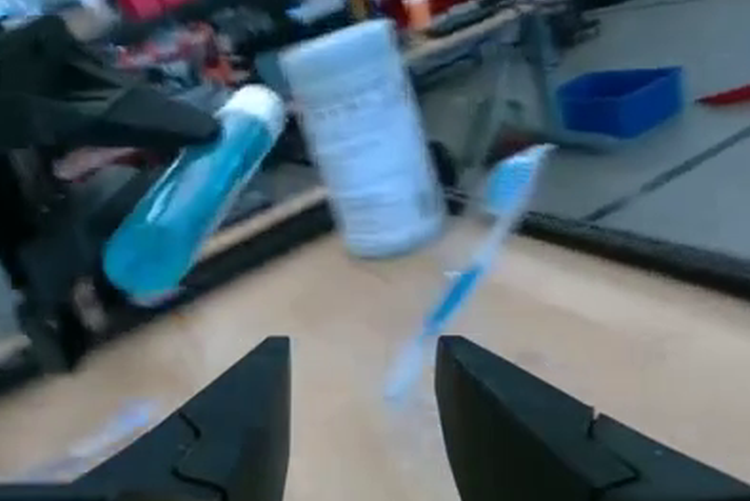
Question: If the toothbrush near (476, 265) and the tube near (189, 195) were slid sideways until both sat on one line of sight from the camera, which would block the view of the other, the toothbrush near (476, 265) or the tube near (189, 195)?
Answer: The tube

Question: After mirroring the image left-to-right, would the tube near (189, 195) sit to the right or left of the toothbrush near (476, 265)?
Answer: Right

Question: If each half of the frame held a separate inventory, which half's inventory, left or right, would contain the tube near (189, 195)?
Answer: Left

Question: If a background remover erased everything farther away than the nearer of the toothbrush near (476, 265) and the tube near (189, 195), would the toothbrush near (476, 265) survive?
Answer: No

